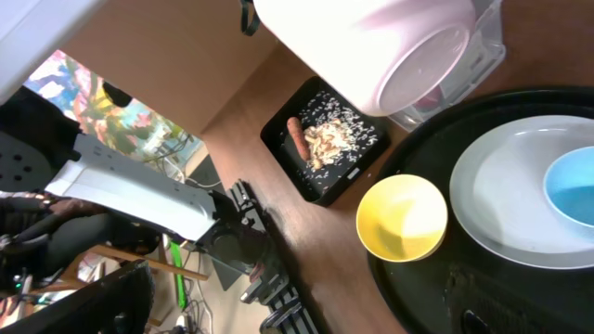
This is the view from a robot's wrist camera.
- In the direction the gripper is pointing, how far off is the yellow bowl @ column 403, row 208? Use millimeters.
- To be level with the yellow bowl @ column 403, row 208, the gripper must still advance 306 millimeters.
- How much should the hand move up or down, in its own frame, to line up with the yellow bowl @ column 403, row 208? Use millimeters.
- The up/down move of the end effector in its own frame that lines it up with the yellow bowl @ column 403, row 208 is 168 millimeters down.
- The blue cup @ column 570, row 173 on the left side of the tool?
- No.
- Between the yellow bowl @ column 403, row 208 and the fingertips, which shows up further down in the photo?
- In the photo, the fingertips appear further down.
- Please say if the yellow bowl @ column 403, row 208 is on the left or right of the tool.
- To grasp the yellow bowl @ column 403, row 208, the jaws have to slide right.
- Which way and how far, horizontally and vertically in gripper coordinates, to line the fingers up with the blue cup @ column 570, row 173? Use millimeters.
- The alignment correction needed for the blue cup @ column 570, row 173 in the gripper frame is 262 millimeters right and 53 millimeters down.
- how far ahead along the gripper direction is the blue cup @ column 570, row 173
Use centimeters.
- The fingertips would come level with the blue cup @ column 570, row 173 after a forward move of 18.7 centimeters.
